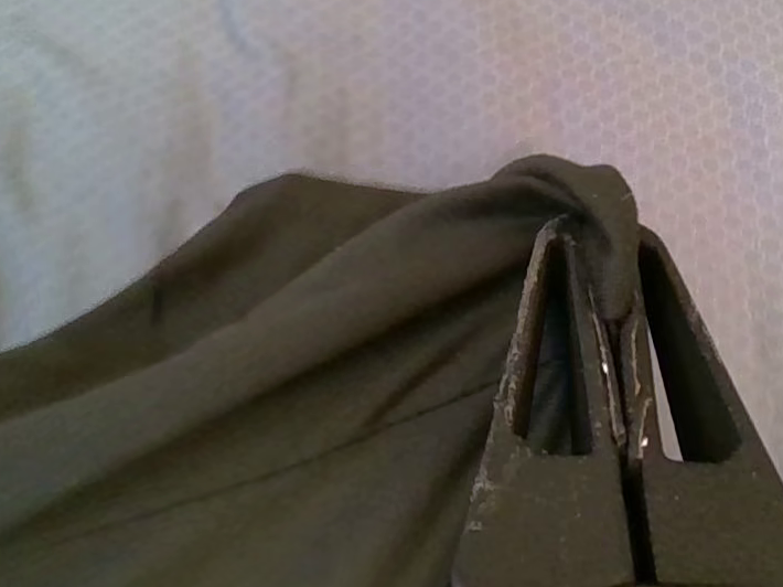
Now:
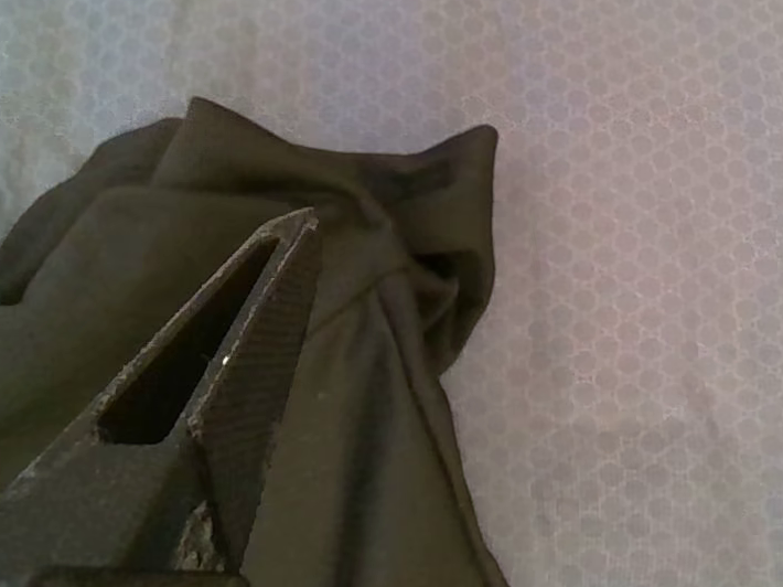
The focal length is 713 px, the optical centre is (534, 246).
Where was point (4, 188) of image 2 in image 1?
[168, 228]
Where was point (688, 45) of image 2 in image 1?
[701, 86]
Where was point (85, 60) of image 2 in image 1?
[220, 127]
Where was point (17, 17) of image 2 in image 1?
[168, 97]
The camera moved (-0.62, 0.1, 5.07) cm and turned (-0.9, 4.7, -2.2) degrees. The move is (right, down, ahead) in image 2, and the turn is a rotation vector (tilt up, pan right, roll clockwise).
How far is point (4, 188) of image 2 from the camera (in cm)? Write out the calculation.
Same point in image 1: (168, 228)
Lens distortion: small
With the camera's turn undone = (168, 228) rotated by (0.9, -4.7, 2.2) degrees = (92, 200)
Parallax in x = 92 - 4 = 88 px
Pixels from centre = 92 - 534 = -442 px
Depth = (focal length * move right - pixels from centre * move ahead) / parallax = (713 * (-0.62) - (-442) * 5.07) / 88 = (-442.06 - (-2240.94)) / 88 = 1798.88 / 88 = 20.4 cm
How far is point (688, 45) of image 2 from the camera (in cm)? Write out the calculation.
Same point in image 1: (701, 86)
Lens distortion: small
With the camera's turn undone = (701, 86) rotated by (0.9, -4.7, 2.2) degrees = (647, 82)
Parallax in x = 647 - 688 = -41 px
Pixels from centre = 647 - 534 = 113 px
Depth = (focal length * move right - pixels from centre * move ahead) / parallax = (713 * (-0.62) - 113 * 5.07) / (-41) = (-442.06 - 572.91) / (-41) = -1014.97 / (-41) = 24.8 cm
